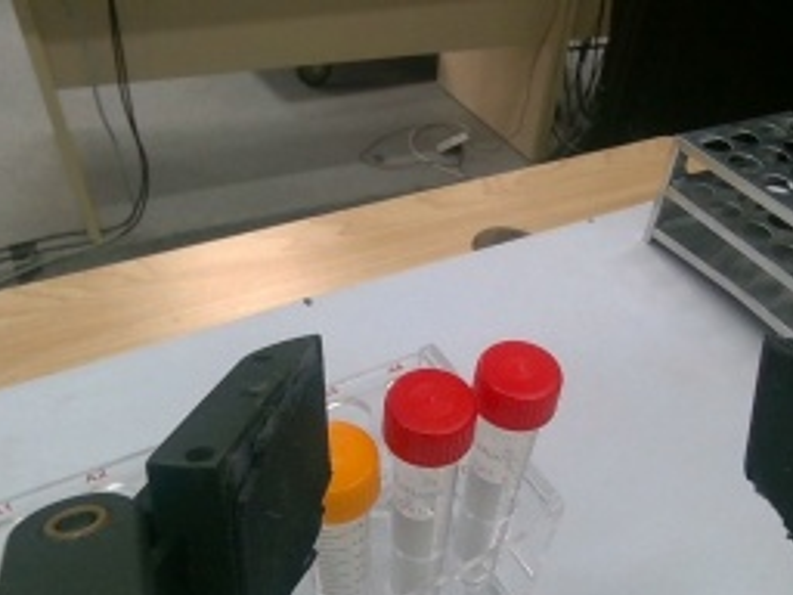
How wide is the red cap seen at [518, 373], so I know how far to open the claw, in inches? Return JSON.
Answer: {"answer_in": 0.8}
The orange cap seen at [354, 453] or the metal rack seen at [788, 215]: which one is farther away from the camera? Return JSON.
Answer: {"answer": "metal rack"}
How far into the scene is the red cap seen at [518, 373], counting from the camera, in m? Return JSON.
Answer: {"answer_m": 0.159}
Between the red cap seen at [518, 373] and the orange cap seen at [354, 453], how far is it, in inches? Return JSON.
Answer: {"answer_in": 1.7}
